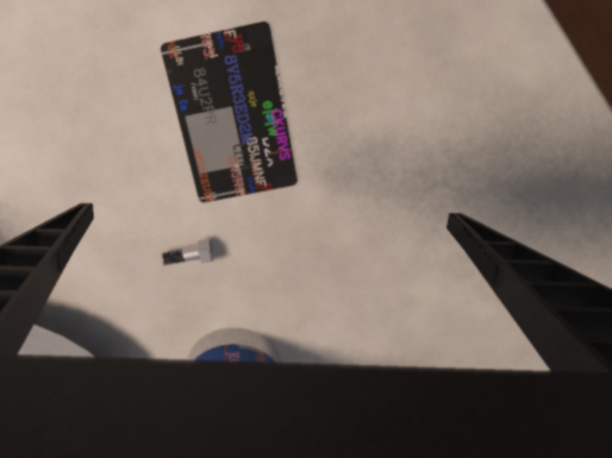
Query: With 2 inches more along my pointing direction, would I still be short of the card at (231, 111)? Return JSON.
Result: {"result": true}
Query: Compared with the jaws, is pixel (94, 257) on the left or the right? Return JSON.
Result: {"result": "left"}
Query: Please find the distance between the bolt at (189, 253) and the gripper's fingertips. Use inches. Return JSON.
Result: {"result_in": 5.2}
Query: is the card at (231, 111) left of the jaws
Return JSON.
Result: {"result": true}
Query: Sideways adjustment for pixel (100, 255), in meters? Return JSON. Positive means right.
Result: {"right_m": -0.087}
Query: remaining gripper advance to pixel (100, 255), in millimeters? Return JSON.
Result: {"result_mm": 112}
